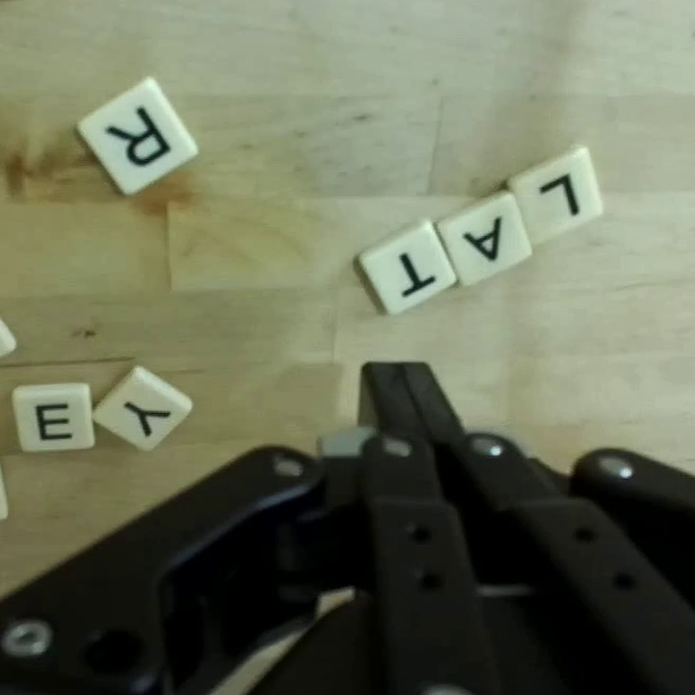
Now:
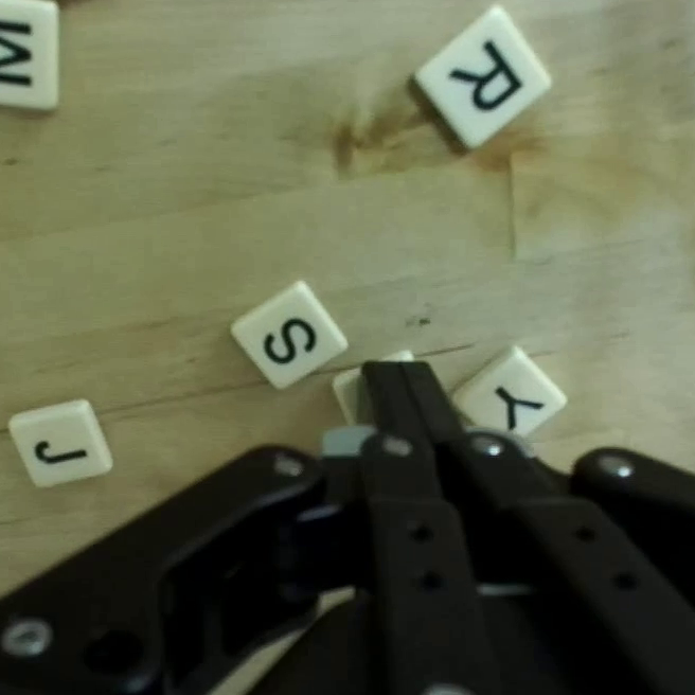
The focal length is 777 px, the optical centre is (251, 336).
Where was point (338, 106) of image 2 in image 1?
[10, 137]
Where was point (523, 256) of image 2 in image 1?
[178, 290]
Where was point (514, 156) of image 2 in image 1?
[170, 205]
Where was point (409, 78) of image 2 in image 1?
[73, 126]
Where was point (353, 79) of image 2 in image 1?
[25, 116]
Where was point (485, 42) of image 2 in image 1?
[138, 108]
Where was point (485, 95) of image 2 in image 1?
[139, 152]
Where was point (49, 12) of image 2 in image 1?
out of view
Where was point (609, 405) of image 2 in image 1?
[249, 419]
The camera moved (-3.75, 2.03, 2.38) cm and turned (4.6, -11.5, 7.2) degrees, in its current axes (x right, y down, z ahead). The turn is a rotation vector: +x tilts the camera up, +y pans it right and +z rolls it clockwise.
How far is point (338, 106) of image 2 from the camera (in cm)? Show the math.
Same point in image 1: (10, 137)
Lens distortion: small
With the camera's turn undone = (10, 137) rotated by (-4.6, 11.5, -7.2) degrees = (157, 230)
Parallax in x = 157 - 338 = -181 px
Pixels from centre = 157 - 251 = -94 px
Depth = (focal length * move right - pixels from centre * move ahead) / parallax = (777 * (-3.75) - (-94) * 2.38) / (-181) = (-2913.75 - (-223.72)) / (-181) = -2690.03 / (-181) = 14.9 cm
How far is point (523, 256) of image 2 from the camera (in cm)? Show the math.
Same point in image 1: (178, 290)
Lens distortion: small
With the camera's turn undone = (178, 290) rotated by (-4.6, 11.5, -7.2) degrees = (333, 352)
Parallax in x = 333 - 523 = -190 px
Pixels from centre = 333 - 251 = 82 px
Depth = (focal length * move right - pixels from centre * move ahead) / parallax = (777 * (-3.75) - 82 * 2.38) / (-190) = (-2913.75 - 195.16) / (-190) = -3108.91 / (-190) = 16.4 cm
